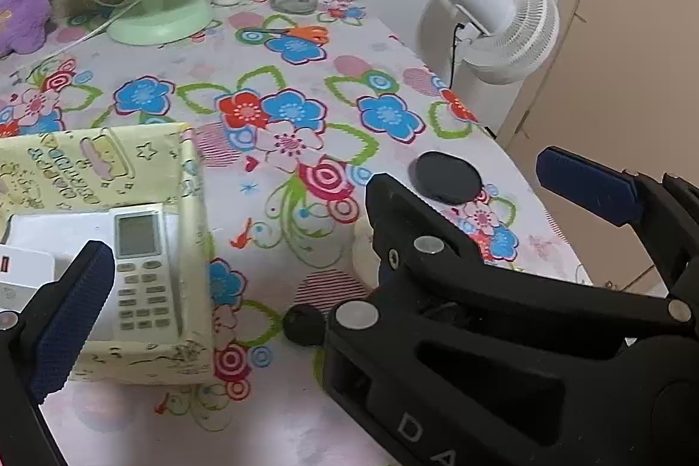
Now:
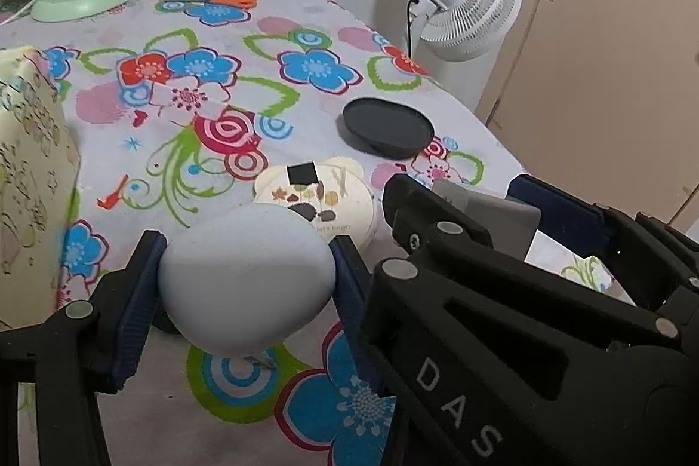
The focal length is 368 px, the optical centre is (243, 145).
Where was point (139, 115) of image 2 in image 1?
[250, 160]
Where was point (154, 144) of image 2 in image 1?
[268, 189]
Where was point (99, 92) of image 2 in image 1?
[207, 133]
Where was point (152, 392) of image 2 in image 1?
[291, 387]
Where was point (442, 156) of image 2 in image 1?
[485, 202]
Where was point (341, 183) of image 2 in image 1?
hidden
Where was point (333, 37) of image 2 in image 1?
[399, 80]
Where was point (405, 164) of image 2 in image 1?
[458, 209]
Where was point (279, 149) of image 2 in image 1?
hidden
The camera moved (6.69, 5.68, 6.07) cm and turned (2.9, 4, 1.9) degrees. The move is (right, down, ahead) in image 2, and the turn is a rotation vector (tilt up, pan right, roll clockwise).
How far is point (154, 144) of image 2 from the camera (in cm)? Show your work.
In image 1: (268, 189)
Lens distortion: small
Corrected for the turn = (268, 189) rotated by (-2.9, -4, -1.9) degrees = (244, 207)
Disparity in x = 244 - 154 = 90 px
Pixels from centre = 244 - 243 = 1 px
Depth = (focal length · move right - pixels from centre · move ahead) / disparity = (368 · 6.69 - 1 · 6.07) / 90 = (2461.92 - 6.07) / 90 = 2455.85 / 90 = 27.3 cm
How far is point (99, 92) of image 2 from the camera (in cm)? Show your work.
In image 1: (207, 133)
Lens distortion: too large to triangulate
Depth by eye ≈ 31.5 cm
